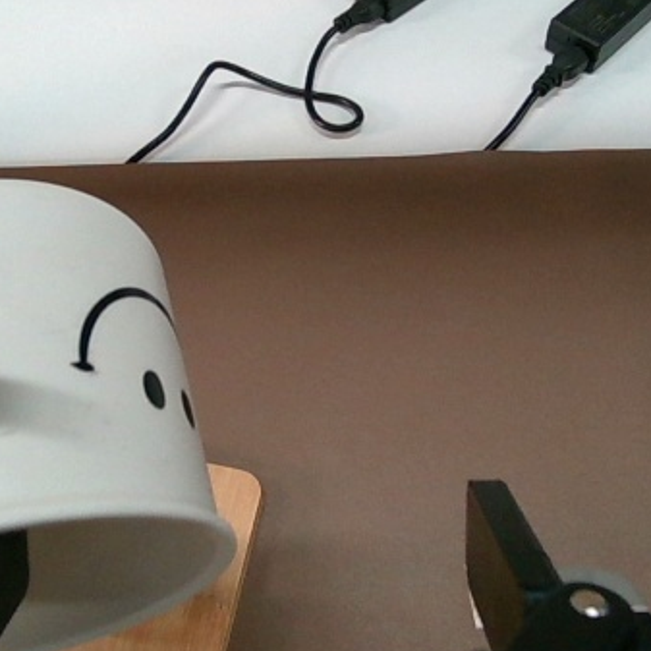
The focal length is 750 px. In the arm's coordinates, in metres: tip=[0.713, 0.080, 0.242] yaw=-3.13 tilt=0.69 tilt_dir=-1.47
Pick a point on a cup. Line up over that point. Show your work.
Cup: pixel (18, 398)
Spot straight below the gripper: (321, 623)
Gap right in the image ≈ -0.036 m
Gap up in the image ≈ 0.008 m
Image right, in the arm's axes = (cos(yaw), sin(yaw)) = (cos(-3.13), sin(-3.13)) = (-1.000, -0.012)
Image up, in the arm's axes = (-sin(yaw), cos(yaw)) = (0.012, -1.000)
Move = gap right · image right + gap up · image up = -0.036 · (-1.000, -0.012) + 0.008 · (0.012, -1.000) = (0.036, -0.008) m
Goal = tip + move = (0.713, 0.080) + (0.036, -0.008) = (0.749, 0.072) m
Length of the move = √(0.036² + (-0.008)²) = 0.037 m
Lined up before moving (within 0.02 m)? 0.037 ≥ 0.02, so no
